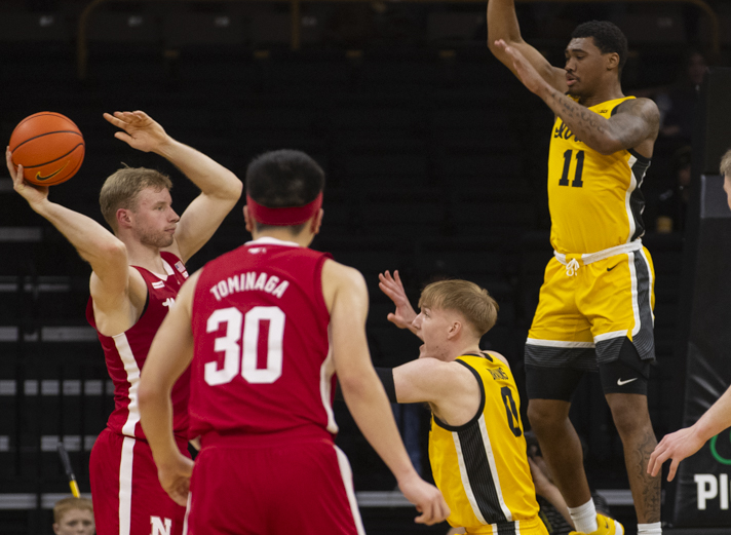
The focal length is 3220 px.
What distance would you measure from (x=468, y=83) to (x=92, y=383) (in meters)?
6.11

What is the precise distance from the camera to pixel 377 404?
9302 millimetres

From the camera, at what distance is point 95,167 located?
1082 inches

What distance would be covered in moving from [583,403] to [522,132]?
21.2 feet

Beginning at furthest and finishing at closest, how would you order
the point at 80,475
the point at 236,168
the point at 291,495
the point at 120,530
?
1. the point at 236,168
2. the point at 80,475
3. the point at 120,530
4. the point at 291,495

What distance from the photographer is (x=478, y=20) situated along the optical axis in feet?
103

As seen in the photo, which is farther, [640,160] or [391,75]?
[391,75]

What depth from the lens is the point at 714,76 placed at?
707 inches

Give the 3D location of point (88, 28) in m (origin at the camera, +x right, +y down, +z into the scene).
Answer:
(-2.66, -2.30, 31.27)

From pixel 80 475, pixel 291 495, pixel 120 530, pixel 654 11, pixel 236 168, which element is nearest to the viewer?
pixel 291 495

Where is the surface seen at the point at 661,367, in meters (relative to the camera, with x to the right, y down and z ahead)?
(2.23, 0.75, 24.22)

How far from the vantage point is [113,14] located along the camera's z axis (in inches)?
1246

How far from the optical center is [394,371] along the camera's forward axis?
12.9 meters

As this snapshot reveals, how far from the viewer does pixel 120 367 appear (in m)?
12.9

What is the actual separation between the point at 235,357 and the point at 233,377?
0.06 meters

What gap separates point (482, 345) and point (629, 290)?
8.12 metres

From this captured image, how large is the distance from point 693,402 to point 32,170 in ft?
20.3

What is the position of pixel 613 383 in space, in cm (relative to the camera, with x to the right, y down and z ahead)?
(111, 52, 1437)

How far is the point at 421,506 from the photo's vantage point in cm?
950

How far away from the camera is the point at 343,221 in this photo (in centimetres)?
2722

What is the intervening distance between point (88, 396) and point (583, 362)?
420 inches

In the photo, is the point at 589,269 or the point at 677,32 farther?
the point at 677,32

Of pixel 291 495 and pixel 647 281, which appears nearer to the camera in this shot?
pixel 291 495
